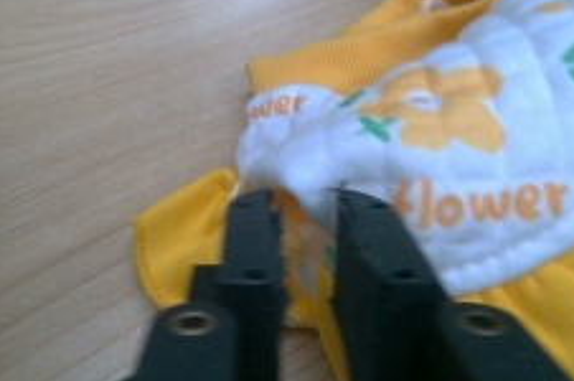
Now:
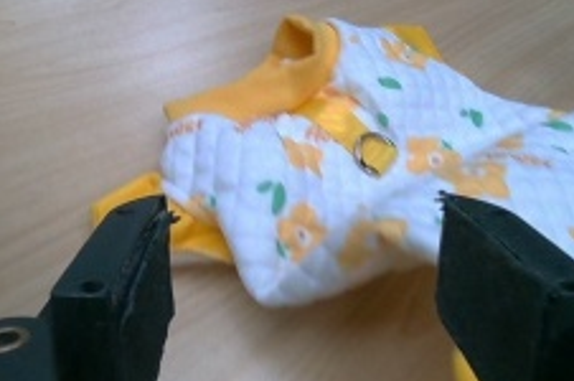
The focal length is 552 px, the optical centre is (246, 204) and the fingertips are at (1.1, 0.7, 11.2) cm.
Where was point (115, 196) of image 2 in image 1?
[169, 208]
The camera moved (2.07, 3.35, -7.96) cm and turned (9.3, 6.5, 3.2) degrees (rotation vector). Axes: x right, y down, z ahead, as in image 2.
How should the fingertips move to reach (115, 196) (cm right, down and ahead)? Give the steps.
In image 1: (169, 208)
Lens distortion: small
Without the rotation = (169, 208) rotated by (-9.3, -6.5, -3.2) degrees = (105, 306)
Parallax in y = 306 - 196 = 110 px
Pixels from centre = 306 - 204 = 102 px
Depth = (focal length * move down - pixels from centre * move ahead) / parallax = (552 * 3.35 - 102 * (-7.96)) / 110 = (1849.2 - (-811.92)) / 110 = 2661.12 / 110 = 24.2 cm
Right of the camera = (x - centre x) * depth / focal length = (115 - 246) * 24.2 / 552 = -5.7 cm
Down from the camera = (y - centre y) * depth / focal length = (196 - 204) * 24.2 / 552 = -0.4 cm
Offset = (right, down, depth) - fingertips = (-5.7, -0.4, 24.2) - (1.1, 0.7, 11.2) = (-6.8, -1.1, 13.0) cm
Between the fingers? no
